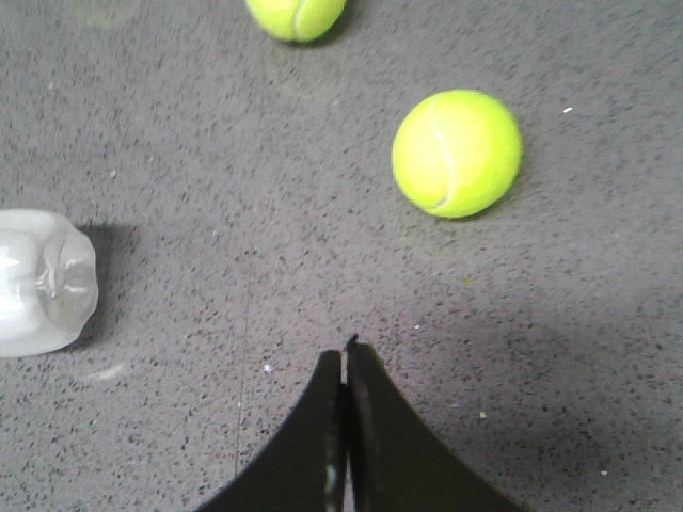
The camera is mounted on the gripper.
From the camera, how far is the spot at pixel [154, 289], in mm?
Roughly 306 millimetres from the viewpoint.
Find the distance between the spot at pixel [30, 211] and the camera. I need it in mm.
Close to 257 millimetres.
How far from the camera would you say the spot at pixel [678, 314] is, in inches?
10.8 inches from the camera.
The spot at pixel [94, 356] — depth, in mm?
Close to 293 millimetres.
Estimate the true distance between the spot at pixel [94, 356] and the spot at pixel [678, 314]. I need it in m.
My estimate is 0.312 metres.
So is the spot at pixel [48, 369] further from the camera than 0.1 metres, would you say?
Yes.
